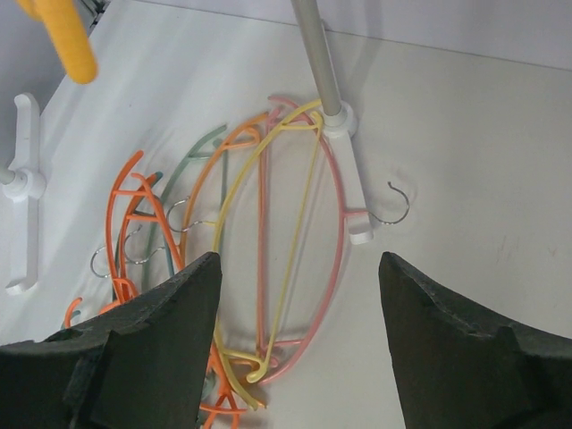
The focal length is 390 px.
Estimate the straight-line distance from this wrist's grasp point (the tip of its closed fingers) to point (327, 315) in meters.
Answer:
0.35

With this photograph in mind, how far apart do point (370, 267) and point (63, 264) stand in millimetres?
463

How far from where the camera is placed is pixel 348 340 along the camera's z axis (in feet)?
1.52

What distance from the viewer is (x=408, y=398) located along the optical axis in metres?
0.11

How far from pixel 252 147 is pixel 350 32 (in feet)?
0.81

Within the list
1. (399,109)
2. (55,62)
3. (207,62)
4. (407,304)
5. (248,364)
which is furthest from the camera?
(55,62)

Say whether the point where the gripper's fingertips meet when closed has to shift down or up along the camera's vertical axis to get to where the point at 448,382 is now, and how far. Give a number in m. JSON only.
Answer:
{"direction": "down", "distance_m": 0.018}

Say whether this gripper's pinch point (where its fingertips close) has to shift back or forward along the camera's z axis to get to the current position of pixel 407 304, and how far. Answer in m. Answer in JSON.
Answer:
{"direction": "back", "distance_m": 0.040}

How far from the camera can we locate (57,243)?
61.9 cm

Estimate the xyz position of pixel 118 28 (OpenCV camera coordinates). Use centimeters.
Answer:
(-31.9, -35.6, 74.7)

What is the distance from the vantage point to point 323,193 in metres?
0.53

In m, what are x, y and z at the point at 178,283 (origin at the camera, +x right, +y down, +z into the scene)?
(-0.030, 0.019, 0.108)

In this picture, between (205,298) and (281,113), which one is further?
(281,113)

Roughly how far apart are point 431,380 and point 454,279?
40.4 centimetres

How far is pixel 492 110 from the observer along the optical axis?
50.9cm

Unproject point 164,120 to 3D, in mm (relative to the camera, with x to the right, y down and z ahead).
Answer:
(-199, -156, 645)

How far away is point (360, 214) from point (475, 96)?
0.24 m

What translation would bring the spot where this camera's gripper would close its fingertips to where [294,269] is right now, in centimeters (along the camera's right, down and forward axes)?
(0.6, 5.5, 35.9)

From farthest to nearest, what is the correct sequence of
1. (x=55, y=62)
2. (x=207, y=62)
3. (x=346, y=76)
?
(x=55, y=62), (x=207, y=62), (x=346, y=76)

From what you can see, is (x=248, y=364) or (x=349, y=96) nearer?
(x=248, y=364)

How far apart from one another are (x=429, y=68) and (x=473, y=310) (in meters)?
0.55

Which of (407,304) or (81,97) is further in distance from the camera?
(81,97)

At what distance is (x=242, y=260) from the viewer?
53.1cm

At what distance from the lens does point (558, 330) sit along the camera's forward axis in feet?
1.34

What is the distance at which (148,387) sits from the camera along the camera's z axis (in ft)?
0.26

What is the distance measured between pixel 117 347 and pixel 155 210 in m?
0.50

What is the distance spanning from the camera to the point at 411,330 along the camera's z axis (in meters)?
0.10
